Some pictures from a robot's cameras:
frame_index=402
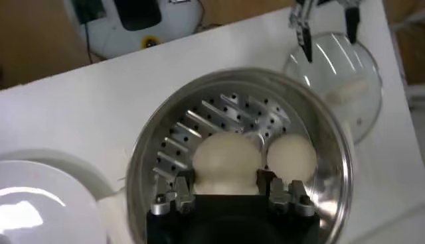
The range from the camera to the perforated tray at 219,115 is thirteen inches.
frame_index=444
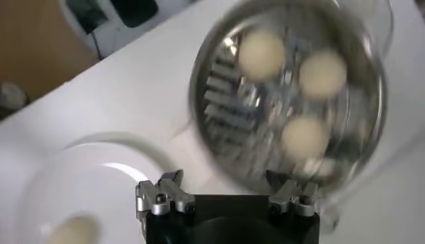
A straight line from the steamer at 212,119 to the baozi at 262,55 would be five inches long.
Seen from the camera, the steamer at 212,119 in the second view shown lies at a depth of fourteen inches.
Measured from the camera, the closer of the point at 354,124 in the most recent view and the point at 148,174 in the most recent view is the point at 354,124 in the most recent view.
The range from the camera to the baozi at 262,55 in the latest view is fourteen inches.
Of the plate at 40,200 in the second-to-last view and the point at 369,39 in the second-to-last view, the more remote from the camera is the point at 369,39 in the second-to-last view.
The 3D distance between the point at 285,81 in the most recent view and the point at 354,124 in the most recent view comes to five inches.
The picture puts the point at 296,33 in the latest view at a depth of fourteen inches.
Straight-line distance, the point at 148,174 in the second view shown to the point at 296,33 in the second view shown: fifteen inches.
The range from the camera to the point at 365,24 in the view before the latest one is twenty-two inches.
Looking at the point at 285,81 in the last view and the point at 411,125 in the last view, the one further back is the point at 411,125 in the last view.
